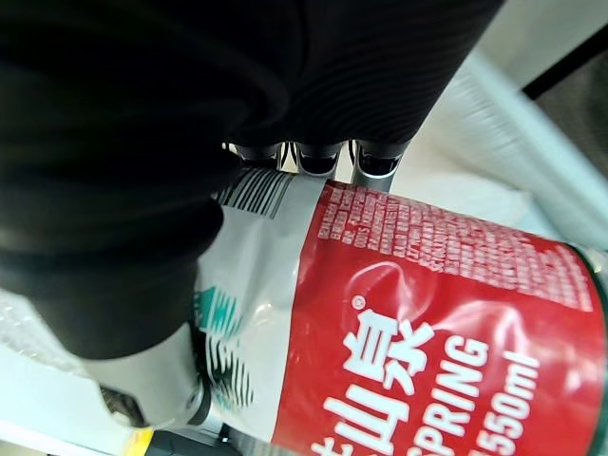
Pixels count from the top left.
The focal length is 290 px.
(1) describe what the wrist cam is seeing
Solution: A black robotic hand is up against a plastic bottle with a red and white spring water label, with a blurry pale surface behind it.
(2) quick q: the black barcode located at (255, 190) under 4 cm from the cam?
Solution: No
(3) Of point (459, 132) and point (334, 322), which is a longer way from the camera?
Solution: Point (459, 132)
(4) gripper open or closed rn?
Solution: Closed around a bottle.
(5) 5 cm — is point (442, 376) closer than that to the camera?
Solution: No
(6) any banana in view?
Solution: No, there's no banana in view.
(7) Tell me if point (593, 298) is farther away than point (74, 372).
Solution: No
